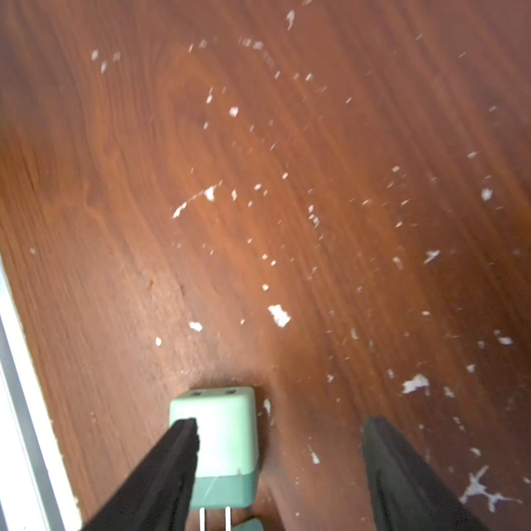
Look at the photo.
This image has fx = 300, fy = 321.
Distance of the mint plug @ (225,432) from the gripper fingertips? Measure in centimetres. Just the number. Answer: 5.8
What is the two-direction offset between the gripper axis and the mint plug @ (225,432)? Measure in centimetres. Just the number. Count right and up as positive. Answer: (-2.4, -4.2)
